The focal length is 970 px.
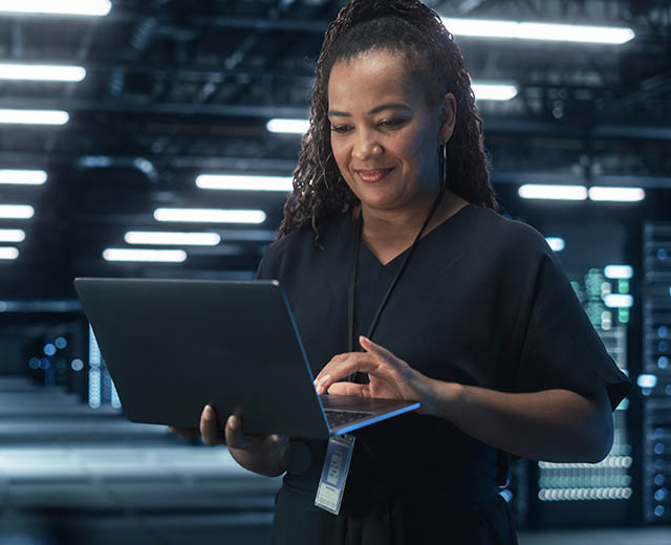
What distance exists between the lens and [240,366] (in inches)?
47.0

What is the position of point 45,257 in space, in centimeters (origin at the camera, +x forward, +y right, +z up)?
(2422, -727, 38)

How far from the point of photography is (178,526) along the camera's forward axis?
8.58 m

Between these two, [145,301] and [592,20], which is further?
[592,20]

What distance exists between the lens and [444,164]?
1534 mm

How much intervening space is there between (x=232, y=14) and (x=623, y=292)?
4607 millimetres

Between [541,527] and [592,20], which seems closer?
[592,20]

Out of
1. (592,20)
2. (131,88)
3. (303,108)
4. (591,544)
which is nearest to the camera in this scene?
(592,20)

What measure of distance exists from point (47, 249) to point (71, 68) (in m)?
17.1

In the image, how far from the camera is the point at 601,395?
4.53 ft

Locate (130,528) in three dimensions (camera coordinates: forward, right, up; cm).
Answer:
(838, -178, -223)

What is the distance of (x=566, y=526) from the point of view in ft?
26.6

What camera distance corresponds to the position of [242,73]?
11430mm

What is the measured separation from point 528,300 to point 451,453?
0.24m

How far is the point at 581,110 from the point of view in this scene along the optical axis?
12977 mm

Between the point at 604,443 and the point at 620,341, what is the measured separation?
6.89 m

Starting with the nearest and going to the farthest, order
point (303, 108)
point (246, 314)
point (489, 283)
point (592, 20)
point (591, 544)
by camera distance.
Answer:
1. point (246, 314)
2. point (489, 283)
3. point (592, 20)
4. point (591, 544)
5. point (303, 108)

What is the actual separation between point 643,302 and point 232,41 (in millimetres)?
8791

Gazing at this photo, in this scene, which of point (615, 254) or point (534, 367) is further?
point (615, 254)

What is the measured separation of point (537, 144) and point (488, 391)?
1490 cm

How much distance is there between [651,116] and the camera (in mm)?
15617

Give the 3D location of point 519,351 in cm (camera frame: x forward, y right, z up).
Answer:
(141, 27, -12)

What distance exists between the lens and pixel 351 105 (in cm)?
141
